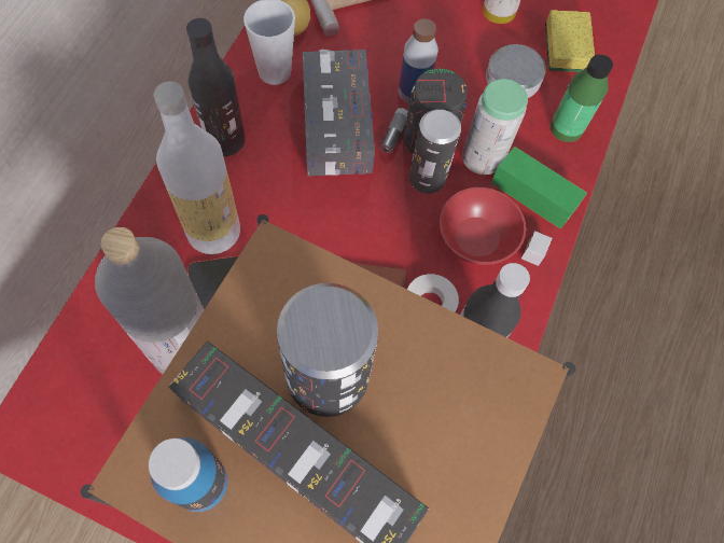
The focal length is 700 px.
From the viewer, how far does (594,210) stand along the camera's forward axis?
6.492 ft

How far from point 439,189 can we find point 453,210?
45mm

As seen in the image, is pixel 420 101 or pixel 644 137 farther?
pixel 644 137

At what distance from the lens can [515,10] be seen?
112.1cm

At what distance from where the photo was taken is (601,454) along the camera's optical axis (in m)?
1.71

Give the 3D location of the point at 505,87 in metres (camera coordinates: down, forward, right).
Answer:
(-0.235, 0.903, 0.184)

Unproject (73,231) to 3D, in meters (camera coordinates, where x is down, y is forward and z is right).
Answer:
(-0.071, 1.196, -0.505)

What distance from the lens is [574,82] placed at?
0.96m

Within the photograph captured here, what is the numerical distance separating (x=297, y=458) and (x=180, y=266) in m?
0.27

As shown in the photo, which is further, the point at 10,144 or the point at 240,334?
the point at 10,144

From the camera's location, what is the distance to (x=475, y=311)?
77.3 cm

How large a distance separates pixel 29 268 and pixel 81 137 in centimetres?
23.1

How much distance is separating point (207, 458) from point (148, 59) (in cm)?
94.6

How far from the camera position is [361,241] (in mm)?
969

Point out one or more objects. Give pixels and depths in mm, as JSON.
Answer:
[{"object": "box", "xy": [297, 449], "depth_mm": 500}, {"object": "can", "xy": [517, 67], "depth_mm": 1058}, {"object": "bottle", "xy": [213, 89], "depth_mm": 881}]

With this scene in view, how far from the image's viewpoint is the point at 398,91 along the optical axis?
107.5cm

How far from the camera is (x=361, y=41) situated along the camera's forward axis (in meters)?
1.11
